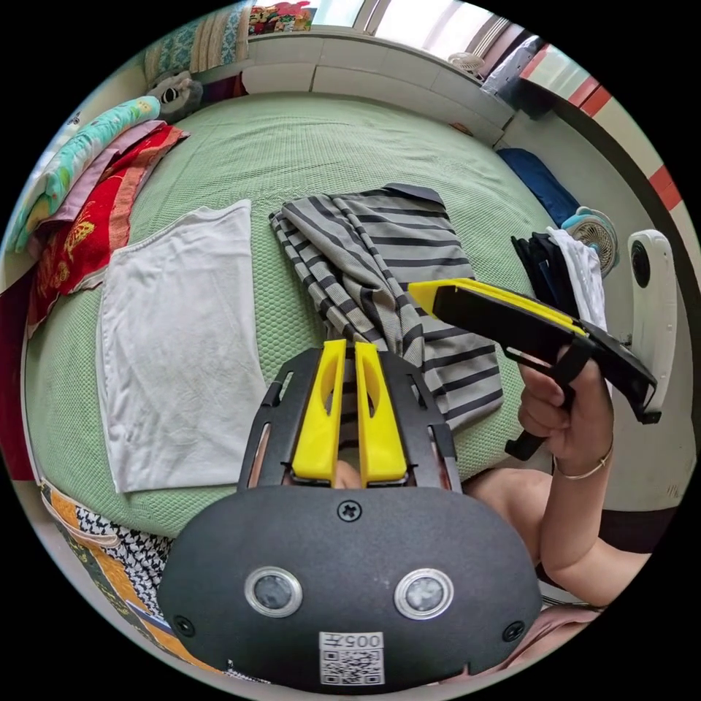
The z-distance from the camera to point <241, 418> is 22 cm.
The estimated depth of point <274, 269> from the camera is 26 cm.
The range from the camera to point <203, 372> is 22 cm.
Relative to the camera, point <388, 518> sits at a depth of 5 cm.
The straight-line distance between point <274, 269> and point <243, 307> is 7 cm.
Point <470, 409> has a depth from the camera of 27 cm.
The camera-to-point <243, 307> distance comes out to 24 cm.
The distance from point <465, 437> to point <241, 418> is 33 cm.
